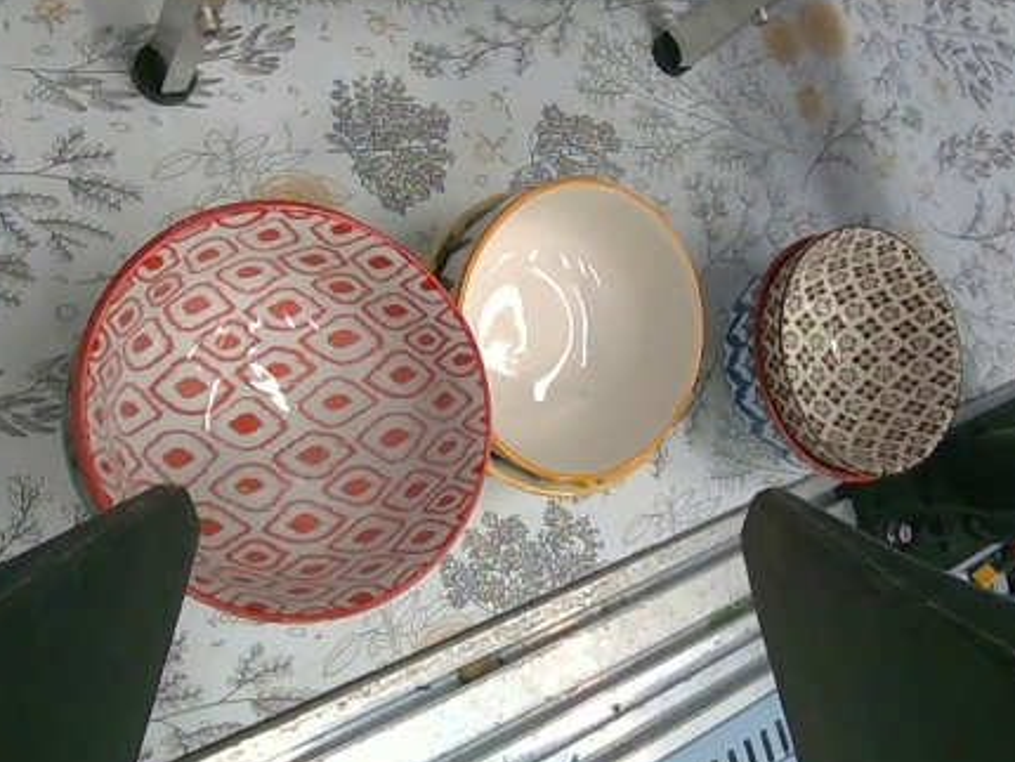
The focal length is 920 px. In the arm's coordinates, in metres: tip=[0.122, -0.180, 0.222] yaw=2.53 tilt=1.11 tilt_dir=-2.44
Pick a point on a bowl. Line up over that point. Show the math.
Bowl: pixel (277, 364)
Where the gripper would land: (246, 528)
Gap right in the picture ≈ 0.009 m
Gap up in the picture ≈ 0.054 m
Picture right, in the arm's axes = (cos(yaw), sin(yaw)) = (cos(2.53), sin(2.53)) = (-0.819, 0.574)
Picture up, in the arm's axes = (-sin(yaw), cos(yaw)) = (-0.574, -0.819)
Move = gap right × picture right + gap up × picture up = 0.009 × (-0.819, 0.574) + 0.054 × (-0.574, -0.819) = (-0.038, -0.039) m
New position = tip + move = (0.122, -0.180) + (-0.038, -0.039) = (0.084, -0.219) m
Distance to move = √((-0.038)² + (-0.039)²) = 0.054 m
Lined up before the move (within 0.02 m)? 0.054 ≥ 0.02, so no
